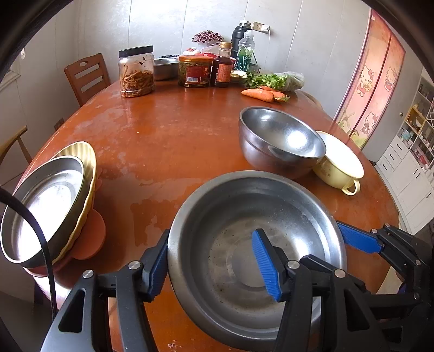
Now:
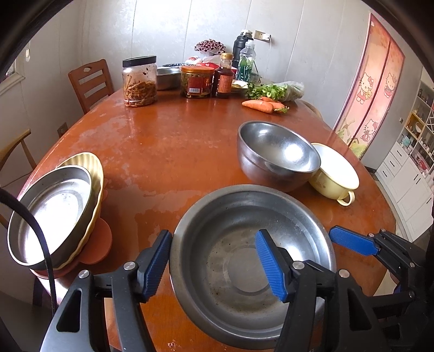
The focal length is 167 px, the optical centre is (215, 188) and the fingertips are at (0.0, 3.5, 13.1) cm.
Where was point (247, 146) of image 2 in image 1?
[250, 130]
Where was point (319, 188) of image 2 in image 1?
[324, 176]
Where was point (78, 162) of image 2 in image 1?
[71, 152]
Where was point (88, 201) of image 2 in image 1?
[79, 191]
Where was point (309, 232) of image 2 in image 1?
[317, 221]
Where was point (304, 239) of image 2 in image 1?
[311, 229]
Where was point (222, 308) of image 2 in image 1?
[226, 305]
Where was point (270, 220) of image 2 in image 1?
[275, 208]
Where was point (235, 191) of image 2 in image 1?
[238, 178]
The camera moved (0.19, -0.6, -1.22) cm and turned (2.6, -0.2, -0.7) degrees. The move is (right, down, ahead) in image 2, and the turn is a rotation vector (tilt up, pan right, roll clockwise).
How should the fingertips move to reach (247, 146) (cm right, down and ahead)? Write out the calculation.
Same point in image 1: (250, 130)
Lens distortion: small
With the camera's turn undone = (250, 130) rotated by (-2.6, 0.2, 0.7) degrees = (251, 139)
Parallax in y = 139 - 146 = -7 px, too small to triangulate
Depth: about 17.7 cm
Right of the camera: about 3.6 cm
Down from the camera: about -4.7 cm
From the fingertips = (right, down, depth) - fingertips = (3.6, -4.7, 17.7) - (0.0, 3.5, 13.1) = (3.6, -8.2, 4.6) cm
Between the fingers? no
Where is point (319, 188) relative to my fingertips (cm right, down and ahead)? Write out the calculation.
Same point in image 1: (324, 176)
Lens distortion: too large to triangulate
Depth: about 22.1 cm
Right of the camera: about 16.0 cm
Down from the camera: about -0.1 cm
From the fingertips = (right, down, depth) - fingertips = (16.0, -0.1, 22.1) - (0.0, 3.5, 13.1) = (16.0, -3.6, 9.0) cm
Between the fingers? no
